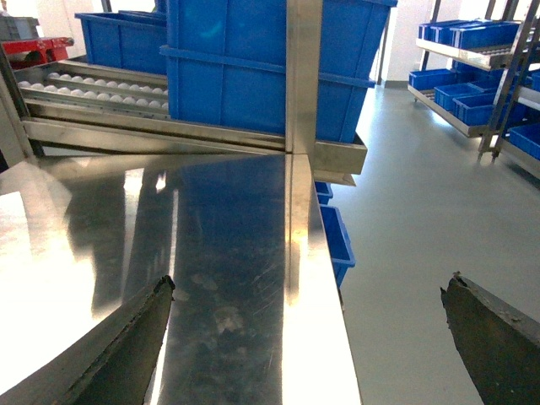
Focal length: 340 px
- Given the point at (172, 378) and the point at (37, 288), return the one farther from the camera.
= point at (37, 288)
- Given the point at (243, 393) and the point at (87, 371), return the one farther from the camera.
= point at (243, 393)
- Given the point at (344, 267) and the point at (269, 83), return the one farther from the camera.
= point at (344, 267)
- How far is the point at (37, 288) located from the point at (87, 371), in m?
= 0.404
